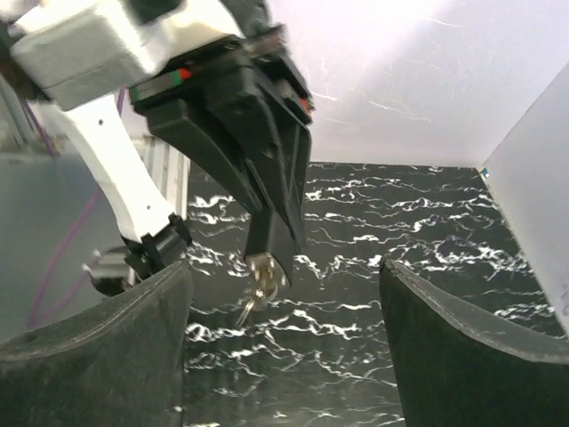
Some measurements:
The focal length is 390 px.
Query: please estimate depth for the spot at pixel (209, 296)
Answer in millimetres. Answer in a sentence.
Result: The spot at pixel (209, 296) is at a depth of 633 millimetres.
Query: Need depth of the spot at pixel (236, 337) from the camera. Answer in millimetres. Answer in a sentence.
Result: The camera sees the spot at pixel (236, 337) at a depth of 601 millimetres.
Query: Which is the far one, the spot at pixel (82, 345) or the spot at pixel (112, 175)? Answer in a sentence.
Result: Of the spot at pixel (82, 345) and the spot at pixel (112, 175), the more distant from the viewpoint is the spot at pixel (112, 175).
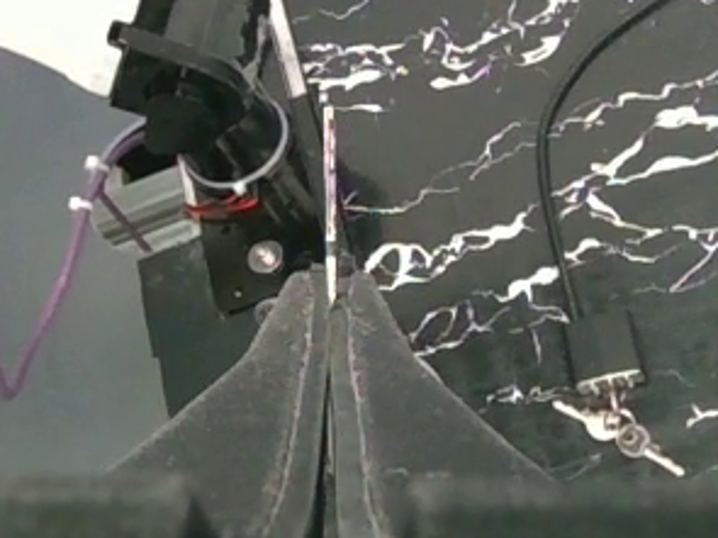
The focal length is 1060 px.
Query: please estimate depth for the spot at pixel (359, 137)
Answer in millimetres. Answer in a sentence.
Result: The spot at pixel (359, 137) is at a depth of 611 millimetres.
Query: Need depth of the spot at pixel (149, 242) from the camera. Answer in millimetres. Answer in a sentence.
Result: The camera sees the spot at pixel (149, 242) at a depth of 623 millimetres.
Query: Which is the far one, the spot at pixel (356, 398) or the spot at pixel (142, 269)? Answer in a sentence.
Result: Of the spot at pixel (356, 398) and the spot at pixel (142, 269), the more distant from the viewpoint is the spot at pixel (142, 269).
